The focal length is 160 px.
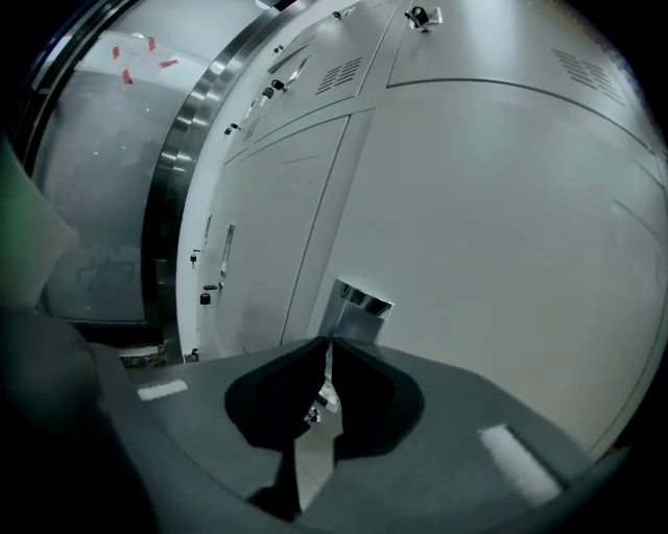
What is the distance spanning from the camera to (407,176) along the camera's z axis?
0.09 m

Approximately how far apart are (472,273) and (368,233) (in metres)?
0.07

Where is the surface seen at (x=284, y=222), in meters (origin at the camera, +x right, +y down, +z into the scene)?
(-0.052, -0.043, 0.161)

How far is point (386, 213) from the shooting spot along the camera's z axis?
0.10m

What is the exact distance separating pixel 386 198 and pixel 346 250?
45 millimetres

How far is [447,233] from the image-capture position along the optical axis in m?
0.07

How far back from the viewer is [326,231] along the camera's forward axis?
0.409ft

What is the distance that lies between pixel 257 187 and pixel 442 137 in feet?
0.78

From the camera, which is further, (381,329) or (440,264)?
(381,329)

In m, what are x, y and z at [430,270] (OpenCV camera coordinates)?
(0.053, 0.004, 0.078)

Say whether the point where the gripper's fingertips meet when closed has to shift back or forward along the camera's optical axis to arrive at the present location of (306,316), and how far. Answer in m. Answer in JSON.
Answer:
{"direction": "forward", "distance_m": 0.024}

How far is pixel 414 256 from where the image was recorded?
83 mm

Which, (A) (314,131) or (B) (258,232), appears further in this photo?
(B) (258,232)

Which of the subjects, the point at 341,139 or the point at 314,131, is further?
the point at 314,131

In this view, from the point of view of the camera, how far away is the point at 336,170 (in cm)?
12.3

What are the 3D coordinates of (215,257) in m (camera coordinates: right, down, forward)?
(-0.285, -0.014, 0.329)

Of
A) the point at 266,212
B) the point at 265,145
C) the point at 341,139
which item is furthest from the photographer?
the point at 265,145

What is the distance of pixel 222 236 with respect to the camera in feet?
0.99

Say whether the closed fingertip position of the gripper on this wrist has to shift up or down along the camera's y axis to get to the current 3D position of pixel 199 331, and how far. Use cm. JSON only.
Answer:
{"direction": "down", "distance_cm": 21.4}

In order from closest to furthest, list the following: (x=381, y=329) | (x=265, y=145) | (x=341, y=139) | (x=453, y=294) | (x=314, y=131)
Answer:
(x=453, y=294) < (x=381, y=329) < (x=341, y=139) < (x=314, y=131) < (x=265, y=145)

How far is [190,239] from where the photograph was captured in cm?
46.0

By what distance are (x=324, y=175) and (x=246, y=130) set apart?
41.2 centimetres

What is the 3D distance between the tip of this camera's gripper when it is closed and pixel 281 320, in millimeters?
65

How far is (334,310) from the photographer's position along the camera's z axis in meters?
0.12

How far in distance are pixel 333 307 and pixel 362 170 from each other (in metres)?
0.11

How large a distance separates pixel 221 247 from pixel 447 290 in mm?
383

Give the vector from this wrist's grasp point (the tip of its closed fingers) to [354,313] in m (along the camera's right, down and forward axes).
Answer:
(0.023, -0.015, 0.009)
